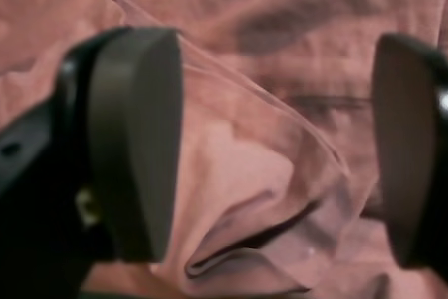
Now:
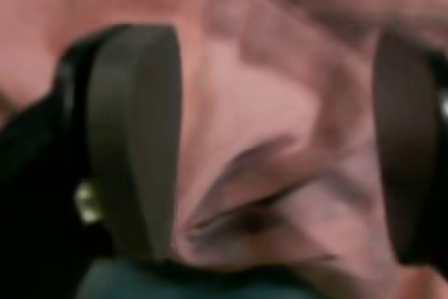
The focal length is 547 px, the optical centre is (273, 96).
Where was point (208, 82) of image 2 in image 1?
[206, 152]
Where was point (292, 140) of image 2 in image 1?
[271, 195]
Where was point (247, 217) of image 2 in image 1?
[235, 259]
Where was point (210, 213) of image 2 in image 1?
[205, 255]
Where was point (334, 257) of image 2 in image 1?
[308, 290]
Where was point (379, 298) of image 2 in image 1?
out of view
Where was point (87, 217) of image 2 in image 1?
on the gripper
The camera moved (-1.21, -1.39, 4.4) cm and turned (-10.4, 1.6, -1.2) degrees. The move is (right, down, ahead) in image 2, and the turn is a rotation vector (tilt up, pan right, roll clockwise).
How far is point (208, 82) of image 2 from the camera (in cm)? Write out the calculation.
In image 1: (206, 152)
Lens distortion: small
With the camera's turn undone = (206, 152) rotated by (10.4, -1.6, 1.2) degrees = (190, 51)
Disparity in y = 51 - 82 = -31 px
Pixels from centre = 51 - 96 = -45 px
Depth = (focal length * move down - pixels from centre * move ahead) / disparity = (547 * (-1.39) - (-45) * 4.4) / (-31) = (-760.33 - (-198)) / (-31) = -562.33 / (-31) = 18.1 cm
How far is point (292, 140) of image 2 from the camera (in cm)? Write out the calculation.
In image 1: (271, 195)
Lens distortion: small
With the camera's turn undone = (271, 195) rotated by (10.4, -1.6, 1.2) degrees = (255, 94)
Disparity in y = 94 - 140 = -46 px
Pixels from centre = 94 - 96 = -2 px
Depth = (focal length * move down - pixels from centre * move ahead) / disparity = (547 * (-1.39) - (-2) * 4.4) / (-46) = (-760.33 - (-8.8)) / (-46) = -751.53 / (-46) = 16.3 cm
